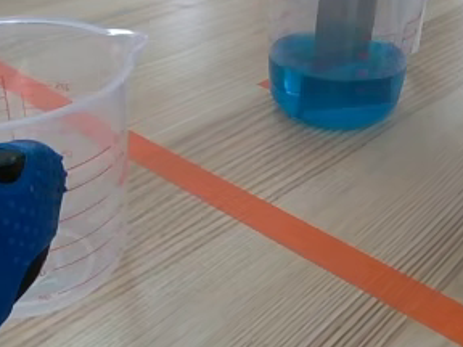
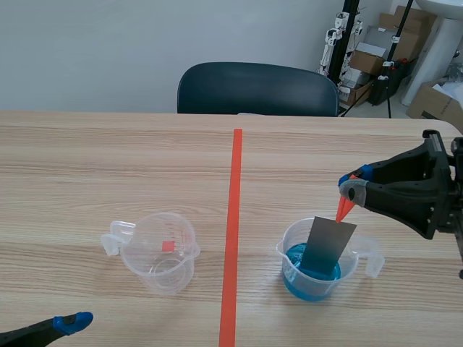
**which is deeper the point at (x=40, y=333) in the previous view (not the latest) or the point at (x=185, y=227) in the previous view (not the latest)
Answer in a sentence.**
The point at (x=185, y=227) in the previous view (not the latest) is the more distant one.

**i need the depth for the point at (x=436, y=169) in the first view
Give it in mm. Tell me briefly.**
Around 324 millimeters.

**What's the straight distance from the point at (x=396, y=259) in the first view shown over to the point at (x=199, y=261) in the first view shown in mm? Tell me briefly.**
Around 82 millimeters, point to point.

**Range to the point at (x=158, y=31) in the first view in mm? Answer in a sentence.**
Its depth is about 494 millimeters.

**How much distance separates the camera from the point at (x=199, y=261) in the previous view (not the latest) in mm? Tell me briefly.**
260 millimeters, roughly.

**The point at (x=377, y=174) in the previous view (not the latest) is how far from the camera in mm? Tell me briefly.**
Depth: 320 millimeters.

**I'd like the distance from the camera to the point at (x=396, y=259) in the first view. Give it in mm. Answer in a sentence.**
The point at (x=396, y=259) in the first view sits about 262 millimeters away.

